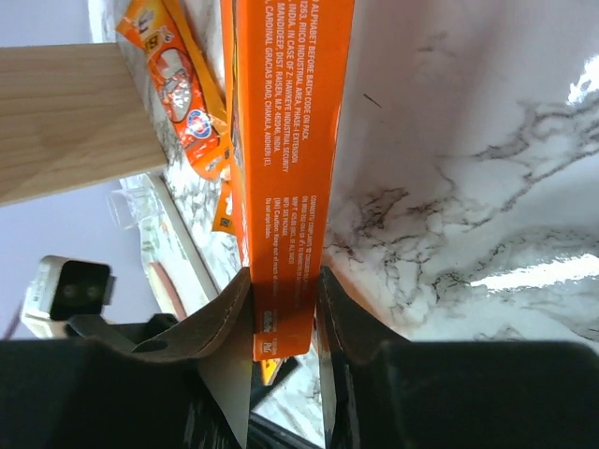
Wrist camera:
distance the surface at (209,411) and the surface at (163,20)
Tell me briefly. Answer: 32.7 centimeters
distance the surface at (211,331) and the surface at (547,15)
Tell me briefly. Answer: 13.7 centimeters
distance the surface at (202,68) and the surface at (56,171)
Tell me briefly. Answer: 25.8 centimeters
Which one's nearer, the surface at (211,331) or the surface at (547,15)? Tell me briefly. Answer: Closer: the surface at (211,331)
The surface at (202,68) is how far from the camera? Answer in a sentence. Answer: It's about 30.3 centimeters away.
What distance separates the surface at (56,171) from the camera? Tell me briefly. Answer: Roughly 43.5 centimeters from the viewpoint.
